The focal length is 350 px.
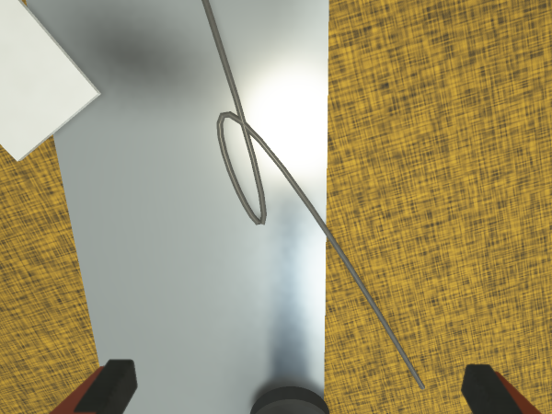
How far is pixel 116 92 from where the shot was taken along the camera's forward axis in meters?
0.301

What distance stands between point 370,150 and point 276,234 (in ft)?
0.376

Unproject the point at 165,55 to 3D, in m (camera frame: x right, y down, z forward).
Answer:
(-0.088, -0.122, 0.291)

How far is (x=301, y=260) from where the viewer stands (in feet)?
1.103

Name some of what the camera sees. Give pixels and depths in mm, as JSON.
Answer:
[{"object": "tile", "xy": [12, 75], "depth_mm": 297}]

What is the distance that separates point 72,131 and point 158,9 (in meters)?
0.124

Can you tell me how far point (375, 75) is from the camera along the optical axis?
0.939 ft

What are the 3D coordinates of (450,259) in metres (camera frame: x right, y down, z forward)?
(0.170, 0.052, 0.329)

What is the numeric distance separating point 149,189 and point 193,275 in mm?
91

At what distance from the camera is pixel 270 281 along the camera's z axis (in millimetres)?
344

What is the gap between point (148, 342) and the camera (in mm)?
370

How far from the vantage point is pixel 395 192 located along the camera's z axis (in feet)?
1.027

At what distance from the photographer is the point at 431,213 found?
1.040 feet

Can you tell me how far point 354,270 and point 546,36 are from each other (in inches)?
10.09

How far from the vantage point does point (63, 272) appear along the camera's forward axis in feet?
1.153
